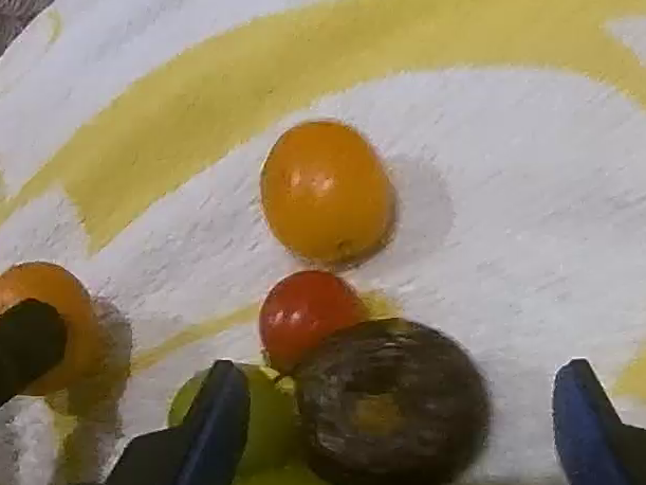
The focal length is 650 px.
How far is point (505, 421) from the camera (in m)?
0.139
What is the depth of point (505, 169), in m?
0.180
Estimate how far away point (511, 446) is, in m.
0.135
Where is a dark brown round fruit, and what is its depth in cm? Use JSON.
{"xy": [393, 423], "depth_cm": 12.6}
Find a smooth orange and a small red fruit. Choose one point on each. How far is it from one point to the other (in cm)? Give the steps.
Smooth orange: pixel (327, 190), depth ≈ 17.0 cm
Small red fruit: pixel (311, 315), depth ≈ 15.2 cm
Difference across the image ≈ 3.0 cm
Depth difference = 17.0 − 15.2 = 1.8 cm
Total distance = √(difference across the image² + depth difference²) = √(3.0² + 1.8²) = 3.5 cm
